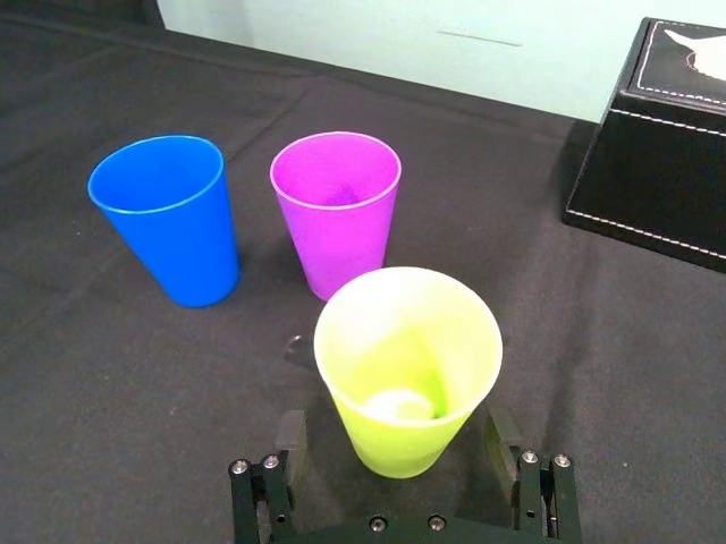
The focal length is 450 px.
How much does the blue cup @ (x=160, y=187) measure along its longest side? Measure in mm.

91

Before the grasp: does the blue cup @ (x=160, y=187) fit within a 35 mm grip aperture? Answer yes or no.

No.

Let me know the depth of the yellow-green cup @ (x=410, y=340). Measure in mm.

196

